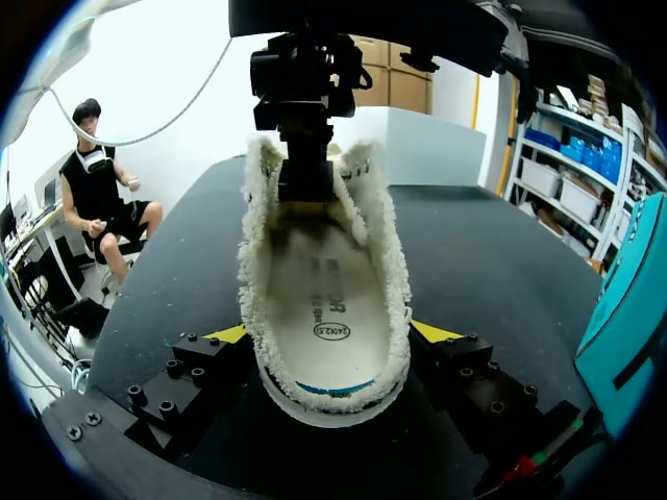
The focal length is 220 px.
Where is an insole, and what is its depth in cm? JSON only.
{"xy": [327, 315], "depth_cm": 11.0}
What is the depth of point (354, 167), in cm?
14.1
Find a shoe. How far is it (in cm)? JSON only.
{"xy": [325, 292], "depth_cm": 12.4}
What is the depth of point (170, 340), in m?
0.107
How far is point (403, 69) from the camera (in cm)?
113.2
